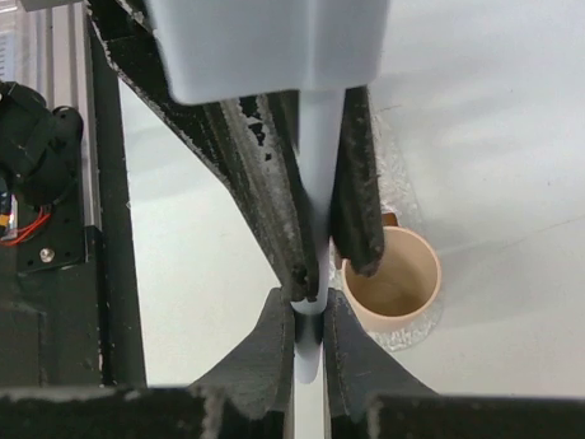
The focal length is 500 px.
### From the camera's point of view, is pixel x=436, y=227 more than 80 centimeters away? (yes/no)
no

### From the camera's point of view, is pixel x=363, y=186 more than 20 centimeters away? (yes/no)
no

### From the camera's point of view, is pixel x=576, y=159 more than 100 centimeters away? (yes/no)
no

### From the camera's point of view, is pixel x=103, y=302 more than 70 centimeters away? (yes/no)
no

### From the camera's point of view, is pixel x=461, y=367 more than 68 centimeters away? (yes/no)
no

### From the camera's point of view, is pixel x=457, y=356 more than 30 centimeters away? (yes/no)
yes

